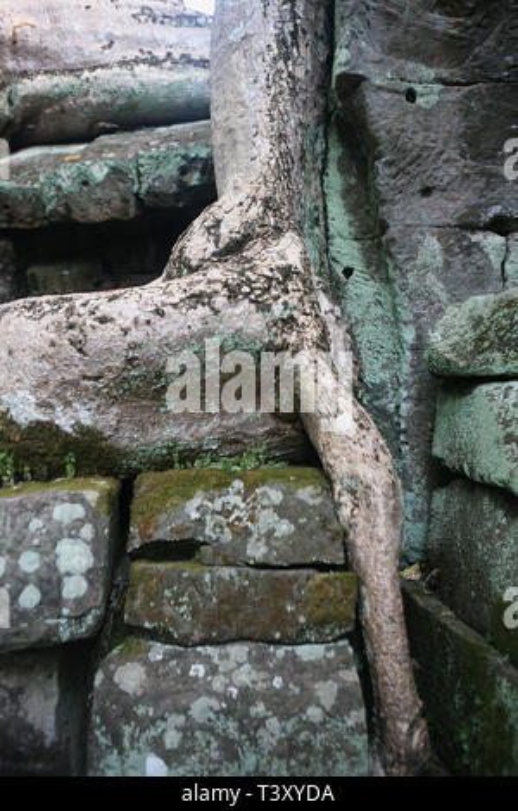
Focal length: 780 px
What's your best estimate of how long the stone block at (227, 711) is?
~0.49 m.
